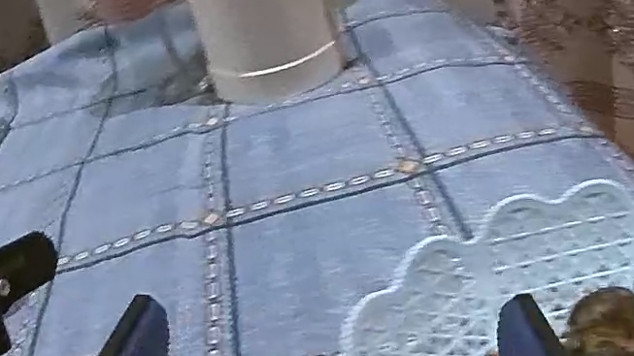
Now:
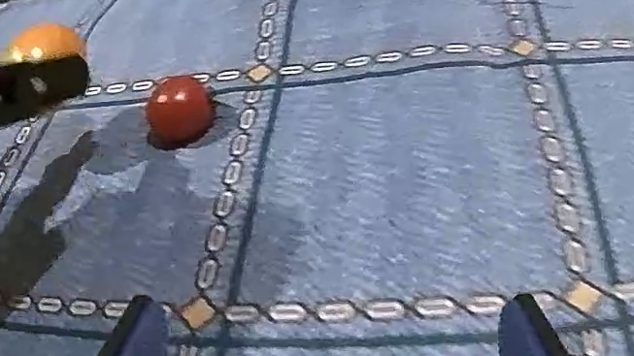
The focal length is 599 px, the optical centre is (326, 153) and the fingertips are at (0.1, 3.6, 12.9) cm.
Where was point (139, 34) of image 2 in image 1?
out of view
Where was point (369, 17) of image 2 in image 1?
[114, 213]
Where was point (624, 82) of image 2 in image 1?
[279, 230]
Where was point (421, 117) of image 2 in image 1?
[135, 282]
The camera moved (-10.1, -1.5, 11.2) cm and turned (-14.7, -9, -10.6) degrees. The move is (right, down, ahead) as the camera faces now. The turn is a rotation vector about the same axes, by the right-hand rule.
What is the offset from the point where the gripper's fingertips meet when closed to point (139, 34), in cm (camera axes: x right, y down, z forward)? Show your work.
In image 1: out of view, so can't triangulate
Estimated depth ≈ 32.6 cm
Right of the camera ≈ -10.7 cm
Down from the camera ≈ -6.8 cm
From the fingertips = (right, down, depth) - fingertips = (-10.7, -6.8, 32.6) - (0.1, 3.6, 12.9) = (-10.8, -10.4, 19.7) cm
Between the fingers? no
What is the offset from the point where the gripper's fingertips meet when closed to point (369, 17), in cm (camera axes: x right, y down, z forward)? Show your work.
In image 1: (114, 213)
Lens distortion: too large to triangulate
Estimated depth ≈ 29.6 cm
Right of the camera = (x - centre x) × depth / focal length = (369 - 326) × 29.6 / 599 = 2.1 cm
Down from the camera = (y - centre y) × depth / focal length = (17 - 153) × 29.6 / 599 = -6.7 cm
From the fingertips = (right, down, depth) - fingertips = (2.1, -6.7, 29.6) - (0.1, 3.6, 12.9) = (2.0, -10.3, 16.7) cm
Between the fingers? no
